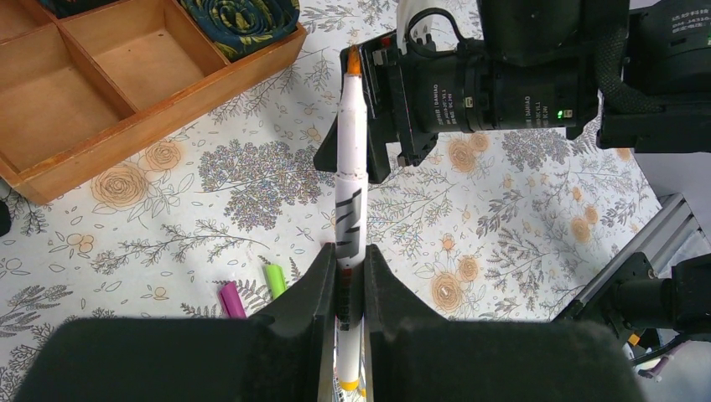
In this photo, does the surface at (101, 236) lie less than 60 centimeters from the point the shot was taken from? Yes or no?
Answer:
yes
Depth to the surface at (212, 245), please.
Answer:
~30.6 centimeters
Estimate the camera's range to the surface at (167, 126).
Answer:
~30.0 centimeters
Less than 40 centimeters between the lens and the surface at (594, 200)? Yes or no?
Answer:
no
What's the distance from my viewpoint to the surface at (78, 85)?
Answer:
~29.0 centimeters
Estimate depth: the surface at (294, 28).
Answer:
~33.9 centimeters
